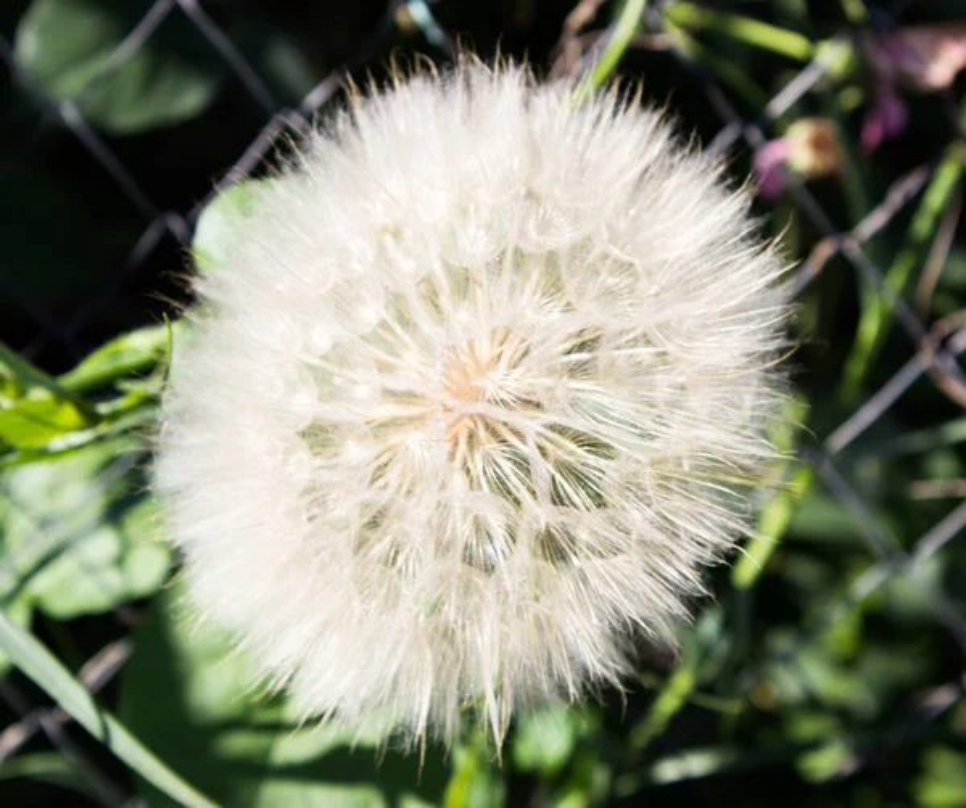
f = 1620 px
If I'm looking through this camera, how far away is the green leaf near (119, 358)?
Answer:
I'd say 237 mm.
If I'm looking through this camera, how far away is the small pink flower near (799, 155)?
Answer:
I'd say 299 mm.
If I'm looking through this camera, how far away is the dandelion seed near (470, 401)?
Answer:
I'd say 216 mm.
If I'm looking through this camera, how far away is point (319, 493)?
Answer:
I'd say 213 mm.
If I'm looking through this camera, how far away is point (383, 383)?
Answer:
I'd say 213 mm.
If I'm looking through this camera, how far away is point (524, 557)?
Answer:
I'd say 209 mm.
